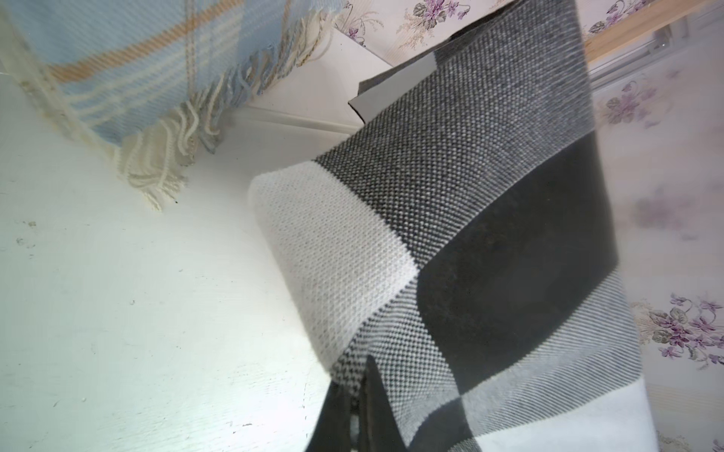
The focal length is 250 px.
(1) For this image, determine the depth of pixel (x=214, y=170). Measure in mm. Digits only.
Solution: 304
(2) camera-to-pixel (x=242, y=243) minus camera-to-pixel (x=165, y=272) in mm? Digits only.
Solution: 47
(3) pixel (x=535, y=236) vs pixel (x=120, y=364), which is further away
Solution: pixel (x=120, y=364)
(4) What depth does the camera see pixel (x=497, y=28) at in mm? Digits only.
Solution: 111
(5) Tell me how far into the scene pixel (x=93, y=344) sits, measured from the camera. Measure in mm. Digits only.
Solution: 222
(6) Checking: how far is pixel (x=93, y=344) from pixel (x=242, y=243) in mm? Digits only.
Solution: 147
